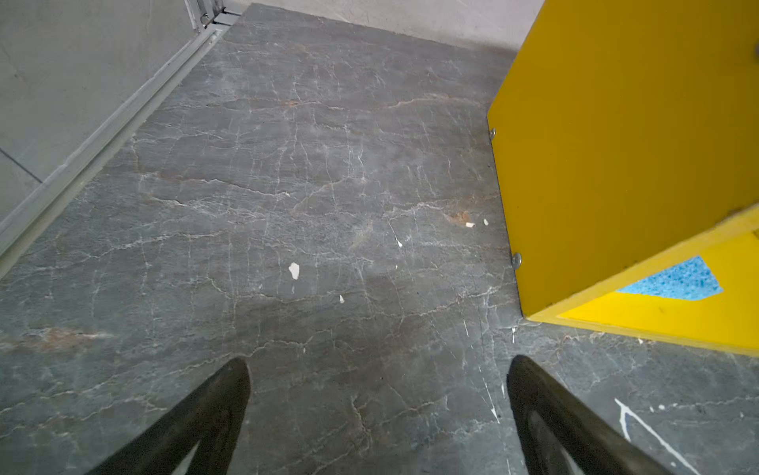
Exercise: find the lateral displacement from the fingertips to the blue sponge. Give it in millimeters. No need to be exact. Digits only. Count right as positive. 191
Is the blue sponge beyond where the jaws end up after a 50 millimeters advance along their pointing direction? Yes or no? Yes.
